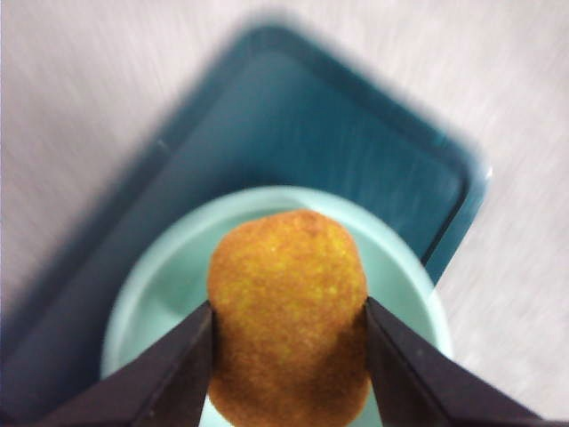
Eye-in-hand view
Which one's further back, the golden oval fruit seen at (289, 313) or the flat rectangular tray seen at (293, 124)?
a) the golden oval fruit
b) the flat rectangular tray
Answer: b
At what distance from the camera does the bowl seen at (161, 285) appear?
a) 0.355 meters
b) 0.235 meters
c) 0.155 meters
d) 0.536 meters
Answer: c
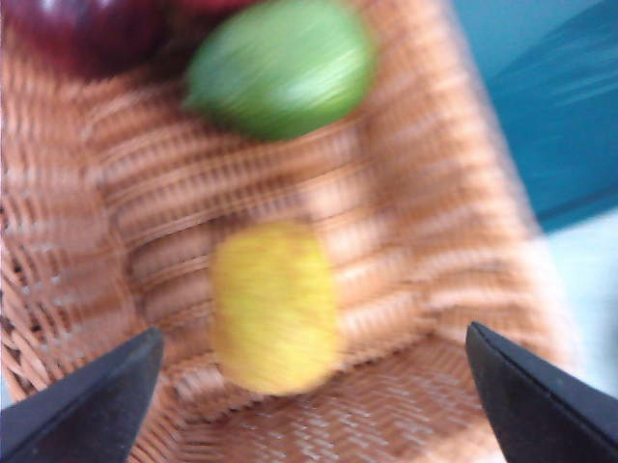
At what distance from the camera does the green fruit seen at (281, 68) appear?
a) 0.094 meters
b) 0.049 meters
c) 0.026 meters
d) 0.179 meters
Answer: d
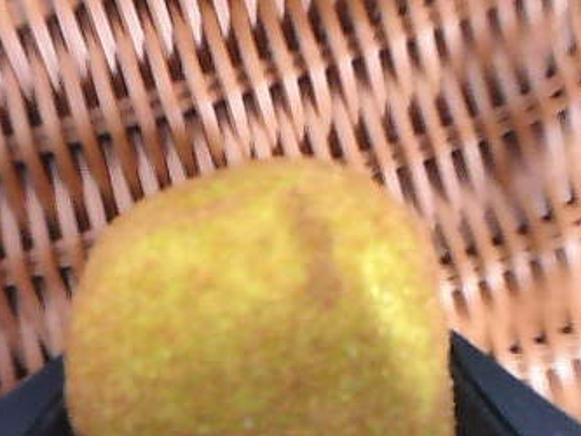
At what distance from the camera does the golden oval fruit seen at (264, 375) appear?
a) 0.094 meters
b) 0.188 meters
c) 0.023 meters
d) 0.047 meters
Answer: a
